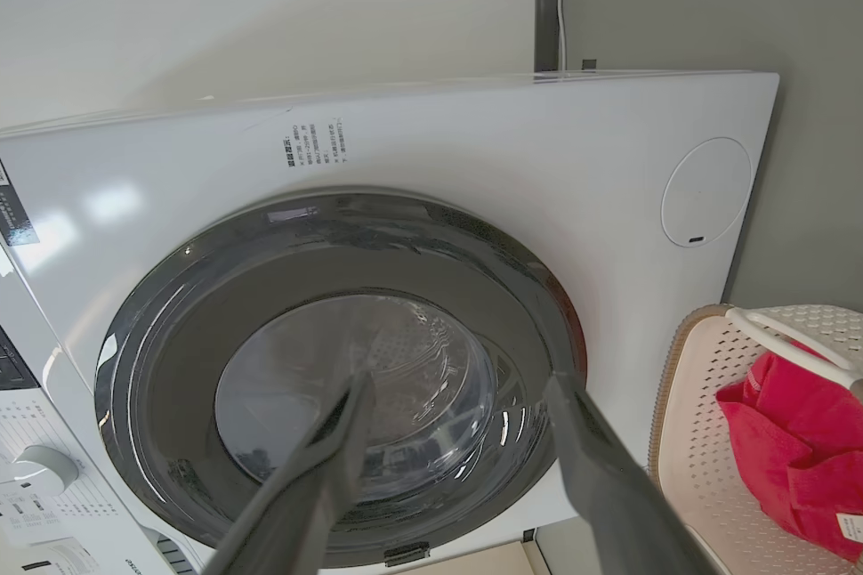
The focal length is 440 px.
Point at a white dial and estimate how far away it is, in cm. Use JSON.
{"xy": [43, 469], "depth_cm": 44.8}
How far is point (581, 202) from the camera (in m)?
0.432
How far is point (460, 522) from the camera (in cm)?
59.5
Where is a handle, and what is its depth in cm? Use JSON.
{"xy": [834, 368], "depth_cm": 28.4}
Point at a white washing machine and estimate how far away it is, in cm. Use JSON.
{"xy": [462, 235], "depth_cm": 37.2}
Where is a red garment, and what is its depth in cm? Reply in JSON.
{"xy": [810, 453], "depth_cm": 39.9}
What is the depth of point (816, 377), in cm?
40.2
